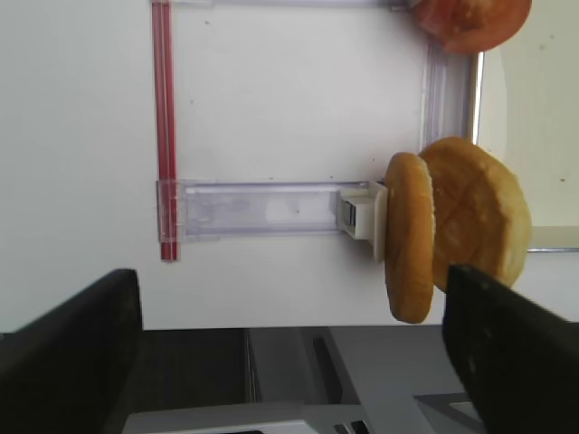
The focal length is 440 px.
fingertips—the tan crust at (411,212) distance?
I estimate 9.8 cm.
